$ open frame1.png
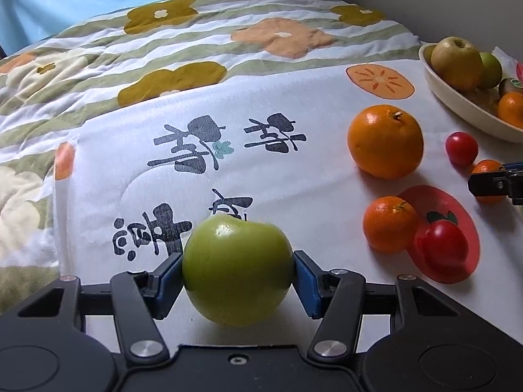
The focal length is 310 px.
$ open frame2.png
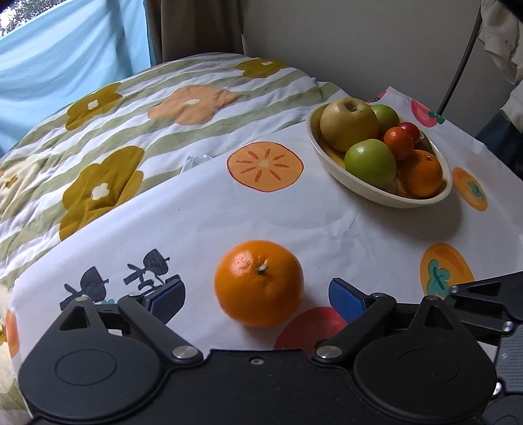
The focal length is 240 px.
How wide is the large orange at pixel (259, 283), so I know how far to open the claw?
0.059 m
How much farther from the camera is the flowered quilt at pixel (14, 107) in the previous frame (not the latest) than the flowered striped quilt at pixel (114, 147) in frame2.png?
0.097 m
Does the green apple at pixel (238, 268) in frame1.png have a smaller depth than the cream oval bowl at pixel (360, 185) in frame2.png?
yes
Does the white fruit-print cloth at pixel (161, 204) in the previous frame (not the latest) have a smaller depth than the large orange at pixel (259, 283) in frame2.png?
no
